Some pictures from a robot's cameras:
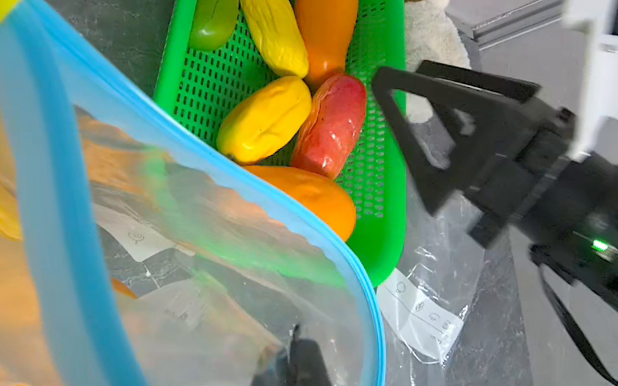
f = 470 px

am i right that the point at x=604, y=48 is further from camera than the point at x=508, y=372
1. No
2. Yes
1. No
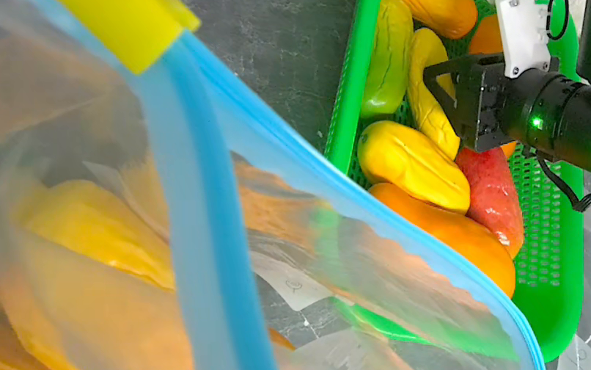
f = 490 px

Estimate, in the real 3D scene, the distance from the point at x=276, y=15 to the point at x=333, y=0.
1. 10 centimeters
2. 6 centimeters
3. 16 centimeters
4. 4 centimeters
2. 6 centimeters
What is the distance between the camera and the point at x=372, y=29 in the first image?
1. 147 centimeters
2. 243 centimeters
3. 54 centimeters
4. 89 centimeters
3. 54 centimeters
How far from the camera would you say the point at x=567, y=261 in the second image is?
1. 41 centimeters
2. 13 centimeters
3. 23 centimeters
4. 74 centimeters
1. 41 centimeters
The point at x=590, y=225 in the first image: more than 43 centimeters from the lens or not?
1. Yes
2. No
2. No
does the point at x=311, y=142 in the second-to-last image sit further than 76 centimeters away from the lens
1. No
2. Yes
1. No
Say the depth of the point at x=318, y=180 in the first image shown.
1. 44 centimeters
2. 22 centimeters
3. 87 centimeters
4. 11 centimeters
1. 44 centimeters
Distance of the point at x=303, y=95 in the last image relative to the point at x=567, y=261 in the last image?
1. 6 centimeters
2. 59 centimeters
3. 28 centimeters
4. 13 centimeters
3. 28 centimeters
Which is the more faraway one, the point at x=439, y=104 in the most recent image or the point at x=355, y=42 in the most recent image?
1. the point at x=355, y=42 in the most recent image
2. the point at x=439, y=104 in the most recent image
2. the point at x=439, y=104 in the most recent image
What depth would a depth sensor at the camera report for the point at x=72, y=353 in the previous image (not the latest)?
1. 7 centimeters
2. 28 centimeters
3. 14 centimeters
1. 7 centimeters
